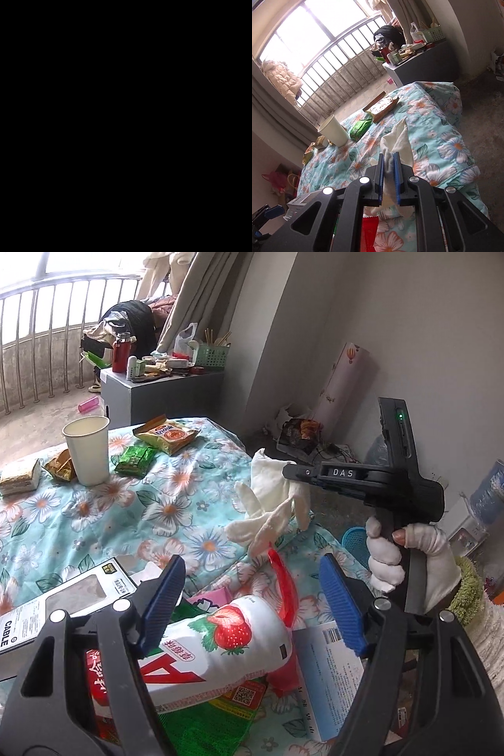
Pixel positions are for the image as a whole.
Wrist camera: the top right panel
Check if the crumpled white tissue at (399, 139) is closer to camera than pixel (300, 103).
yes
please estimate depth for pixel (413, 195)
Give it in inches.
It's roughly 2.6 in from the lens.
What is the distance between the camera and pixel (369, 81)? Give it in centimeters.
I'd say 218.2 cm.
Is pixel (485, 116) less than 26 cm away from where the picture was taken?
no
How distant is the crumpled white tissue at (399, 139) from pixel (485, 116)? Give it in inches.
Looks like 32.2 in.
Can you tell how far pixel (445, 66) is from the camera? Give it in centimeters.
82.8 cm from the camera.
